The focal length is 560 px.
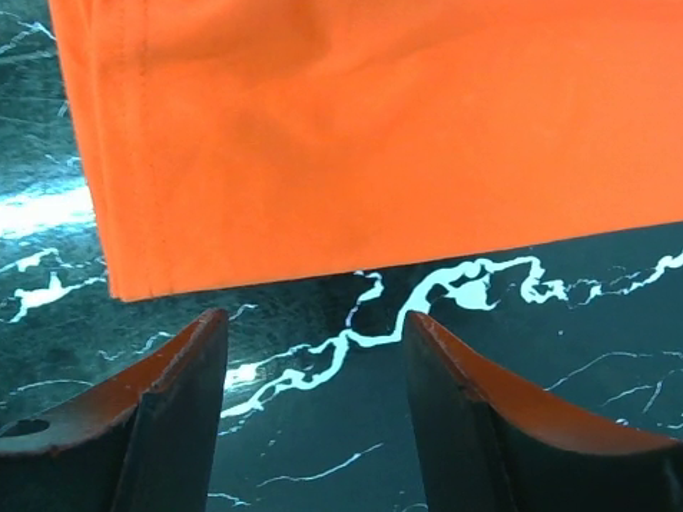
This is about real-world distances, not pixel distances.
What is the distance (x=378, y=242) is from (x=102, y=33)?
116 mm

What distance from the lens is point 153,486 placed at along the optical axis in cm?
8.4

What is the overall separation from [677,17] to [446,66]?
3.65 inches

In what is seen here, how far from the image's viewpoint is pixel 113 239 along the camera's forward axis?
18.3 cm

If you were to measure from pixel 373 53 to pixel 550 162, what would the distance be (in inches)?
3.34

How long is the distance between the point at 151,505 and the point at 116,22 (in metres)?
0.134

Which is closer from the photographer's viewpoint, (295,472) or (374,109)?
(374,109)

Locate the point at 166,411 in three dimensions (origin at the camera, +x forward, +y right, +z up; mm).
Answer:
(90, -29, -25)

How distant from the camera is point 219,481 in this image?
0.745 feet

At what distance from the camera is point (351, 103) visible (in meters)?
0.202

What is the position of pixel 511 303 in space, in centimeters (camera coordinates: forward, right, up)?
(24.4, 7.3, -2.1)

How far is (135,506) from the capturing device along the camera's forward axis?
0.249 ft

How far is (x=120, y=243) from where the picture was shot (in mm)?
183

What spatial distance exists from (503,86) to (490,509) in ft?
0.565

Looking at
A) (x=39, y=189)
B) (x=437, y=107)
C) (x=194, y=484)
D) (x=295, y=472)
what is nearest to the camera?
(x=194, y=484)

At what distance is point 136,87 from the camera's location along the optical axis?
6.70 inches

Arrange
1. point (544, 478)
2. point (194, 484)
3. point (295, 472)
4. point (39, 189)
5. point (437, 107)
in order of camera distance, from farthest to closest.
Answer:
point (295, 472)
point (437, 107)
point (39, 189)
point (194, 484)
point (544, 478)

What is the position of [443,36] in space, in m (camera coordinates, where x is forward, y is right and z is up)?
(0.200, 0.036, 0.078)

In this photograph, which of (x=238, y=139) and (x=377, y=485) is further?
(x=377, y=485)

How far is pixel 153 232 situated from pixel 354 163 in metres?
0.075

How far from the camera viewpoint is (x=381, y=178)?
21.0 cm

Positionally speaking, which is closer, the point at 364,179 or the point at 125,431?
the point at 125,431

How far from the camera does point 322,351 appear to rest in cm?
22.6
